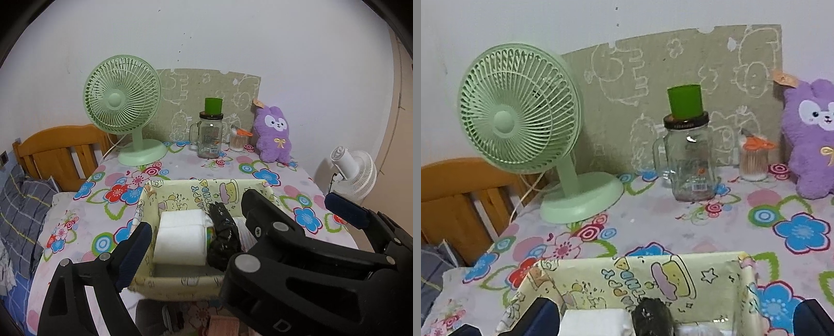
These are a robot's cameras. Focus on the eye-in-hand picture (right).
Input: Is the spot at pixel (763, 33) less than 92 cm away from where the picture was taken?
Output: Yes
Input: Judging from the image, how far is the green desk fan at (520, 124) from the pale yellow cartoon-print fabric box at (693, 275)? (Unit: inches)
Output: About 13 in, straight-line.
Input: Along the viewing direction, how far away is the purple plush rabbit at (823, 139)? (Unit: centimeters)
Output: It's 40 cm away.
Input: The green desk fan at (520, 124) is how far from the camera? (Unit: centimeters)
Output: Depth: 41 cm.
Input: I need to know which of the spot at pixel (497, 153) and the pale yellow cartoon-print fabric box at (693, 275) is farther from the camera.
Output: That's the spot at pixel (497, 153).
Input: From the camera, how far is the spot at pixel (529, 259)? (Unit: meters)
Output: Estimated at 0.45 m.
